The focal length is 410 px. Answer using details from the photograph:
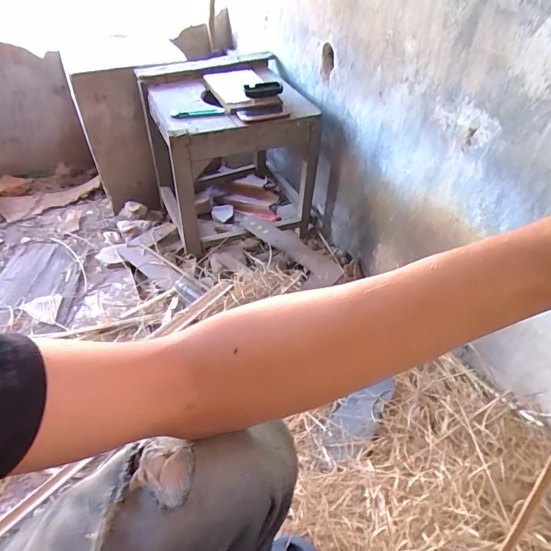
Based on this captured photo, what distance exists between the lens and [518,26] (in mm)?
634

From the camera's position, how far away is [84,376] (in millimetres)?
250

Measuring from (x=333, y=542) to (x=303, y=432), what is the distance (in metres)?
0.209

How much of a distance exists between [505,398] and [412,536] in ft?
1.205

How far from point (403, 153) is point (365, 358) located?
0.809m

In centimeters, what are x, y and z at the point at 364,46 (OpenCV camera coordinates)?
(21.0, -53.9, 96.0)

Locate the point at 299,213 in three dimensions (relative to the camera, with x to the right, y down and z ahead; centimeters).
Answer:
(8.1, -20.9, 136.6)

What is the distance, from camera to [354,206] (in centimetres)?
122.5

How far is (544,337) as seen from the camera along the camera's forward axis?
770 mm

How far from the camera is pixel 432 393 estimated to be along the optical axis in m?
0.904

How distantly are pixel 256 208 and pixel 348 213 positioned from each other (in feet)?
1.307

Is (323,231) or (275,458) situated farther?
(323,231)

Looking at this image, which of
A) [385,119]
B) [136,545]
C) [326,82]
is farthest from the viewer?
[326,82]

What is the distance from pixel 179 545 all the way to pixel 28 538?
0.139 m

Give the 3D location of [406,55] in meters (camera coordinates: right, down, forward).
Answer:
(0.276, -0.465, 0.862)

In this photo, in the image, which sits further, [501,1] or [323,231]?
[323,231]

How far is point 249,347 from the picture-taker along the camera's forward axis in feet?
0.876

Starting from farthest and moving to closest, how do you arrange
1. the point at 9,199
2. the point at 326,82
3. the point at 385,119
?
the point at 9,199 → the point at 326,82 → the point at 385,119

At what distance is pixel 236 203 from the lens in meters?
1.576

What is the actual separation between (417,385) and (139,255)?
0.886 metres

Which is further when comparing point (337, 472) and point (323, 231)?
point (323, 231)

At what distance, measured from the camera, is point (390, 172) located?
1021 mm

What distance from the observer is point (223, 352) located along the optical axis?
27.2cm
